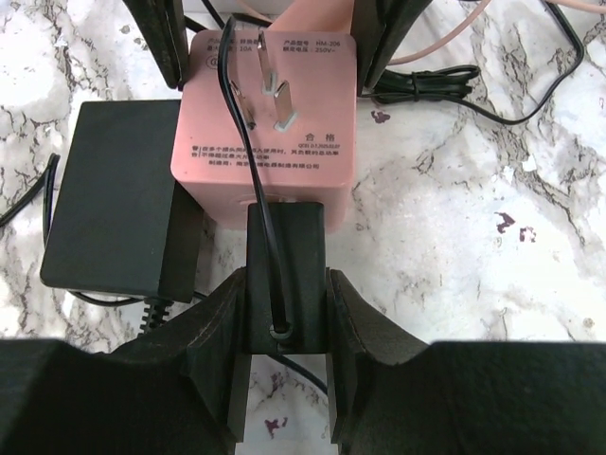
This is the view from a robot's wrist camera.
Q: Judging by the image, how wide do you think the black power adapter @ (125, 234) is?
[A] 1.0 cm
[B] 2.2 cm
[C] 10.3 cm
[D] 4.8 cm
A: [D]
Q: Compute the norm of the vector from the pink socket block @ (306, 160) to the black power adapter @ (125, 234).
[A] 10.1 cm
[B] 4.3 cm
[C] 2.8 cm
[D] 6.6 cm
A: [D]
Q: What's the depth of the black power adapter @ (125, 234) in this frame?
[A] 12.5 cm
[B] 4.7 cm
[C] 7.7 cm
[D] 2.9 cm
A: [A]
